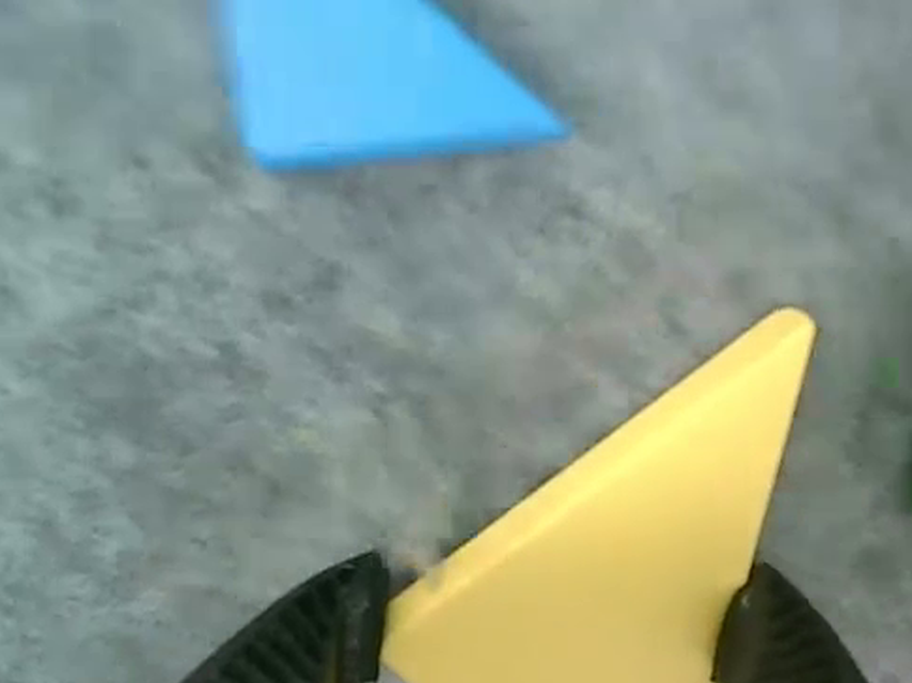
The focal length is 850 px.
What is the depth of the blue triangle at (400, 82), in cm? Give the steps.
True size ≈ 3.3 cm
Endpoints: (230, 82), (521, 82)
Apparent size = 521 − 230 = 291 px
Depth = focal length × true size ÷ apparent size = 850 × 3.3 ÷ 291 = 9.6 cm
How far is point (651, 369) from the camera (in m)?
0.119
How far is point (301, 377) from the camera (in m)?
0.118
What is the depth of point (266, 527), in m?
0.127
